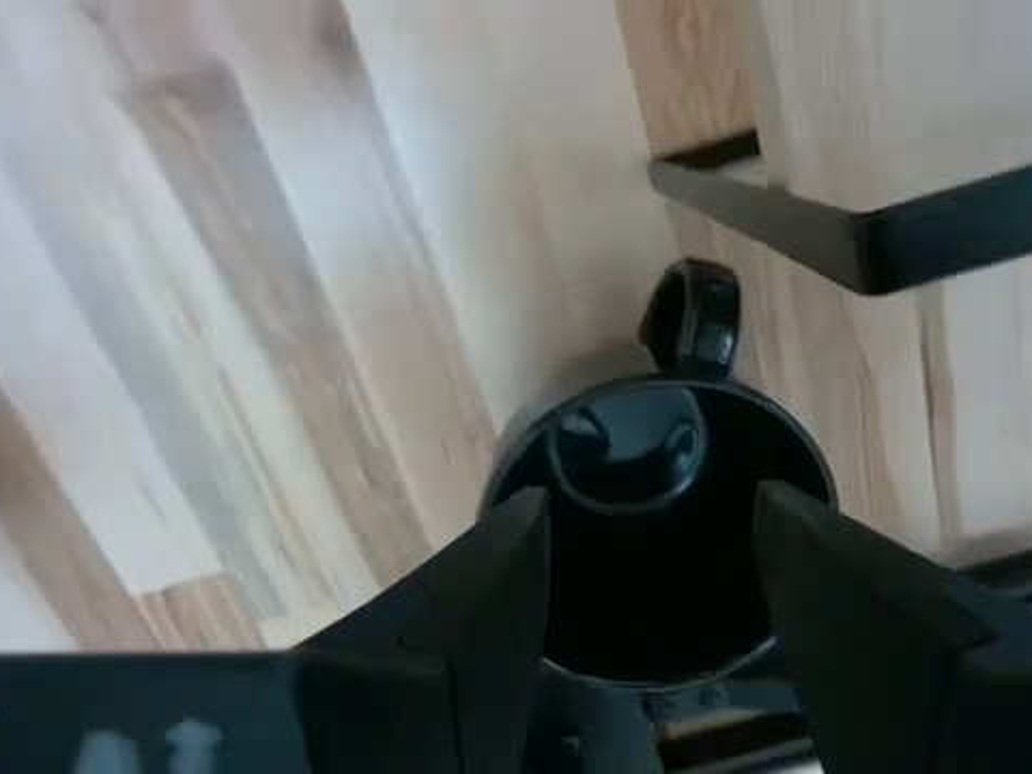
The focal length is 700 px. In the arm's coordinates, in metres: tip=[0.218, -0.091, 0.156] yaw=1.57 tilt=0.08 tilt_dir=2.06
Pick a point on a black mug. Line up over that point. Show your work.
Black mug: at (652, 441)
Going straight down, the gripper lands at: (581, 310)
Offset right in the image ~ 0.028 m
Offset up in the image ~ -0.052 m
Image right, in the arm's axes = (cos(yaw), sin(yaw)) = (cos(1.57), sin(1.57)) = (0.001, 1.000)
Image up, in the arm's axes = (-sin(yaw), cos(yaw)) = (-1.000, 0.001)
Move = offset right * image right + offset up * image up = 0.028 * (0.001, 1.000) + (-0.052) * (-1.000, 0.001) = (0.052, 0.028) m
Goal = tip + move = (0.218, -0.091) + (0.052, 0.028) = (0.270, -0.063) m
Distance to move = sqrt(0.052**2 + 0.028**2) = 0.059 m
Already lined up (within 0.02 m)? 0.059 >= 0.02, so no
